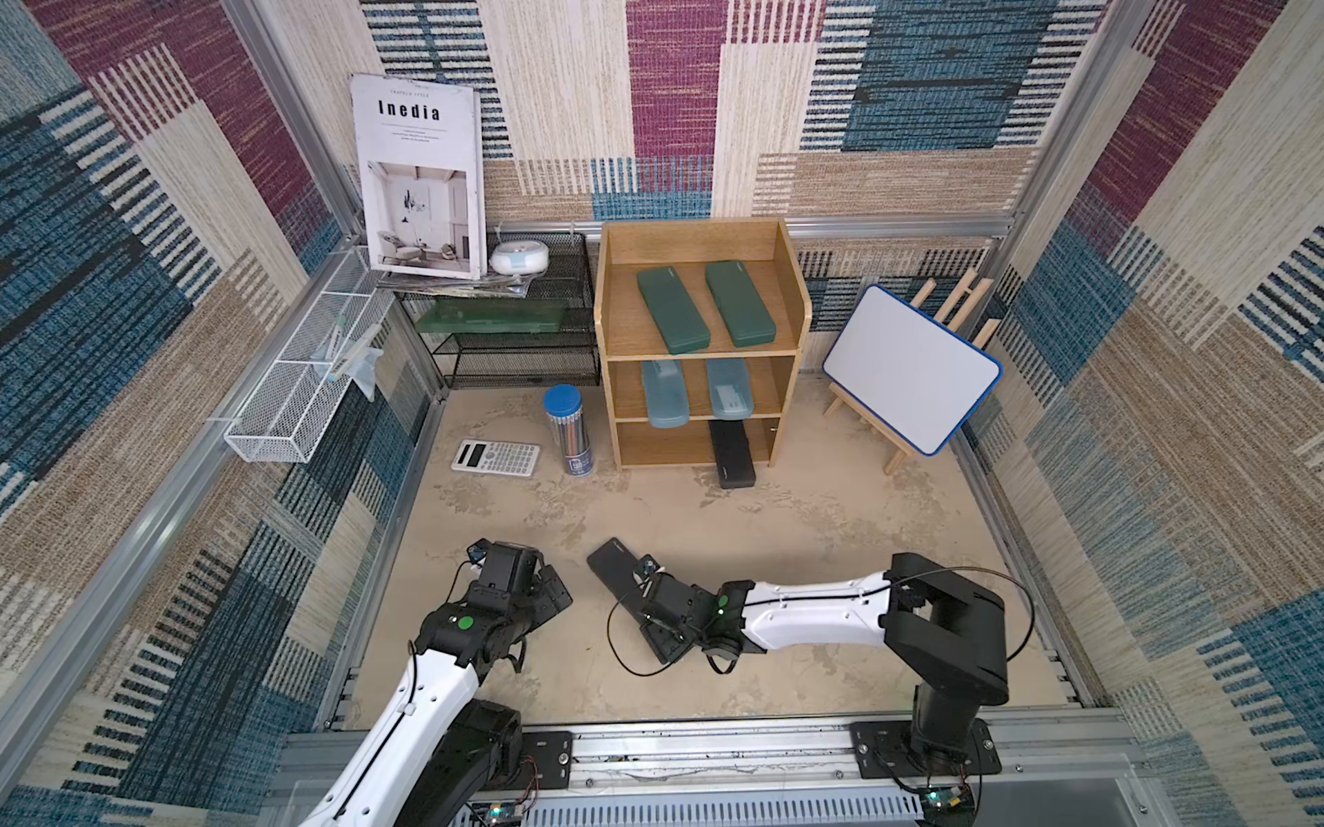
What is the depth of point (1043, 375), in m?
0.925
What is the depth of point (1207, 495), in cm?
64.5
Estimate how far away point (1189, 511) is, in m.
0.670
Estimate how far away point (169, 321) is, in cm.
60.1
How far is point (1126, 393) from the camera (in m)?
0.757
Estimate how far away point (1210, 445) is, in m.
0.638
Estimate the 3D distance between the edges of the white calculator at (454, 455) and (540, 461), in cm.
18.1
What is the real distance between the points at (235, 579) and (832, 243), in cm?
110.1
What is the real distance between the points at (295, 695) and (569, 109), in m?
0.990
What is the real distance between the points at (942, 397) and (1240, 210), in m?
0.402
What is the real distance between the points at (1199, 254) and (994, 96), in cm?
37.4
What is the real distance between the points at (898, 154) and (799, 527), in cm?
67.3
